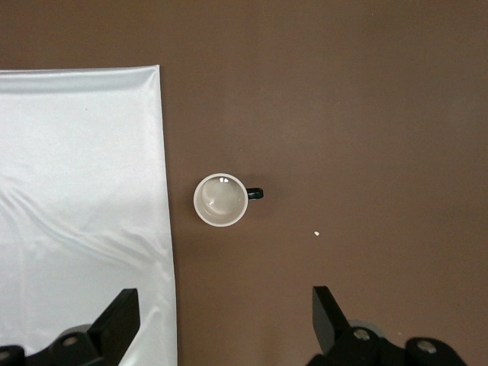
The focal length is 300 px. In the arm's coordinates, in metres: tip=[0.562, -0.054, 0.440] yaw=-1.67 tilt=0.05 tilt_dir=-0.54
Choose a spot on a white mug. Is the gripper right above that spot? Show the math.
White mug: at (219, 200)
Spot straight below the gripper: (234, 197)
Offset right in the image ~ -0.029 m
Offset up in the image ~ -0.006 m
Image right, in the arm's axes = (cos(yaw), sin(yaw)) = (cos(-1.67), sin(-1.67)) = (-0.099, -0.995)
Image up, in the arm's axes = (-sin(yaw), cos(yaw)) = (0.995, -0.099)
Move = offset right * image right + offset up * image up = -0.029 * (-0.099, -0.995) + (-0.006) * (0.995, -0.099) = (-0.003, 0.029) m
Target = tip + move = (0.562, -0.054) + (-0.003, 0.029) = (0.559, -0.025) m
Length of the move = sqrt((-0.003)**2 + 0.029**2) = 0.029 m
Lined up (within 0.02 m)? 0.029 >= 0.02, so no
